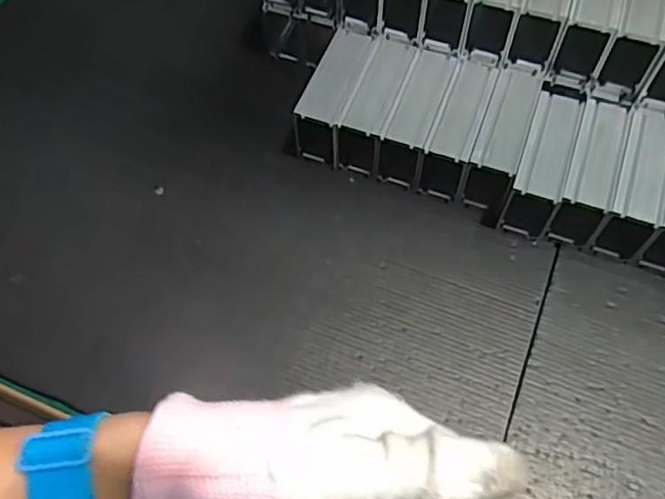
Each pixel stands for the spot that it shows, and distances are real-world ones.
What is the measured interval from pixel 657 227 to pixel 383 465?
0.879ft

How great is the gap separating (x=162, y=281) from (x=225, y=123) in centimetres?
13.6

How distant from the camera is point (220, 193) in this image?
0.452 meters

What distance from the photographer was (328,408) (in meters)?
0.225

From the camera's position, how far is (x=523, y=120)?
0.416m

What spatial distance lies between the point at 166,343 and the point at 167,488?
20.3 centimetres

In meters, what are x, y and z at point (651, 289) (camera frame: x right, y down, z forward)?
(0.209, 0.026, 0.413)

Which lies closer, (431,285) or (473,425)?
(473,425)

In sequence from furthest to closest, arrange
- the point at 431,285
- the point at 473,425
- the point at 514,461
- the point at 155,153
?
the point at 155,153 → the point at 431,285 → the point at 473,425 → the point at 514,461

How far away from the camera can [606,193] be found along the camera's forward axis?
15.36 inches

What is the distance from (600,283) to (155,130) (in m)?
0.337

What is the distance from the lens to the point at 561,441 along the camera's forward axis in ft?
1.213

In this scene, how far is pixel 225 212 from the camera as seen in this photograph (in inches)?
17.49

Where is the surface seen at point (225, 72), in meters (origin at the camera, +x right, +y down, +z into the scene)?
(-0.085, -0.141, 0.504)

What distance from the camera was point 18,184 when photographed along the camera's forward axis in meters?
0.456

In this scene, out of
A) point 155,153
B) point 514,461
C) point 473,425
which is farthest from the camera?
point 155,153

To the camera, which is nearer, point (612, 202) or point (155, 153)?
point (612, 202)

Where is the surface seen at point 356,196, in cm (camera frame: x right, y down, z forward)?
(1.7, -3.8, 45.2)

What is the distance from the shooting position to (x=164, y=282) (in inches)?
16.53

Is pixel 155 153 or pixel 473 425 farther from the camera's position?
pixel 155 153

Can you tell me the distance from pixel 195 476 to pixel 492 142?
0.956 ft

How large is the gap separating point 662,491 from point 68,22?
551 millimetres

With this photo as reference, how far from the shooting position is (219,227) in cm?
43.9
